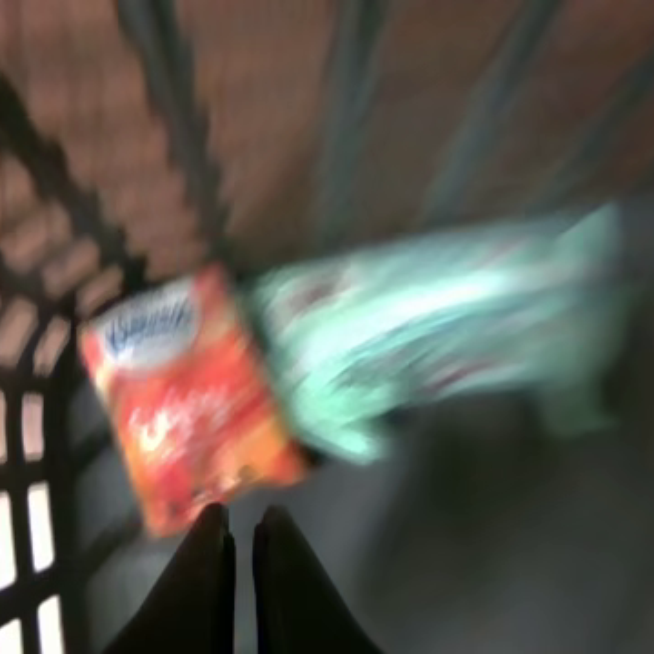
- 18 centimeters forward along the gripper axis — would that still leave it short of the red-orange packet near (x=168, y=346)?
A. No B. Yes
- A
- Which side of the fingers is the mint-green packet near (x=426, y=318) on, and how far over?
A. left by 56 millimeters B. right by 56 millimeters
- B
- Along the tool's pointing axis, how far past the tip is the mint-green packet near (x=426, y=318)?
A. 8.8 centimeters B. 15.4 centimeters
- A
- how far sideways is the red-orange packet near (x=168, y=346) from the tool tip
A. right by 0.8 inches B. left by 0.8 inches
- B
